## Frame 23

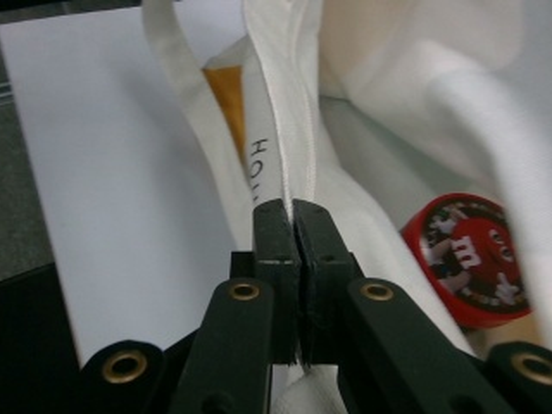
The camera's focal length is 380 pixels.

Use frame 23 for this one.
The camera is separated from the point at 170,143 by 10.8 inches.
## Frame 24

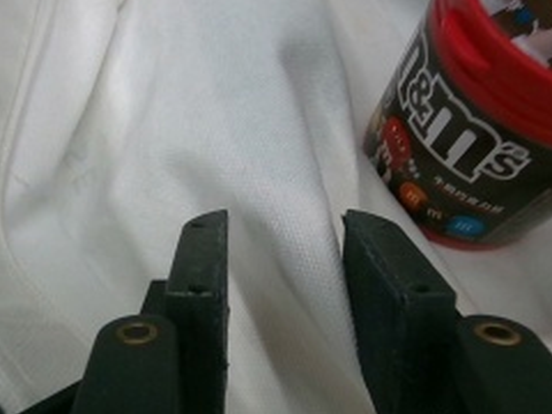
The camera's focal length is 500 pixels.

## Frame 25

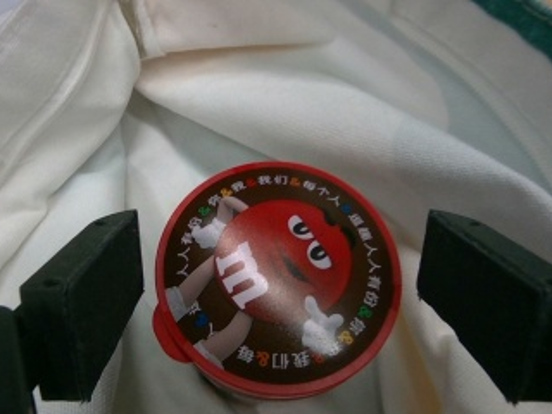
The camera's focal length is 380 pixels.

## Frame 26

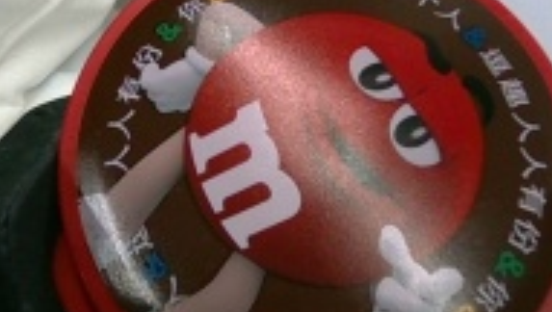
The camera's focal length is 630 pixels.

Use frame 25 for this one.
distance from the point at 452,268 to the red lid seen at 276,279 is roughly 1.6 inches
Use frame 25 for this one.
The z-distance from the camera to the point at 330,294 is 3.6 inches.
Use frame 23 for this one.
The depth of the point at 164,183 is 10.1 inches.
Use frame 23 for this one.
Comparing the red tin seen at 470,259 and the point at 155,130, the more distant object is the point at 155,130.
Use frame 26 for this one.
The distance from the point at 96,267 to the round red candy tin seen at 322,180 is 1.1 inches.
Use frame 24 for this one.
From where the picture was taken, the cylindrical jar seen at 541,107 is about 4.1 inches away.
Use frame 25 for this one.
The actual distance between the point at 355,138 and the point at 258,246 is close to 2.3 inches.
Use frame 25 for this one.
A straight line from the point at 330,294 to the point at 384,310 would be 0.5 inches long.
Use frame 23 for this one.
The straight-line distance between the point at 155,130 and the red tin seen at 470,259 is 8.8 inches.
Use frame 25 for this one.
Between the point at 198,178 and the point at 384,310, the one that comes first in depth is the point at 384,310.
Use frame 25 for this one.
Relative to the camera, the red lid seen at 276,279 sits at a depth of 3.6 inches.
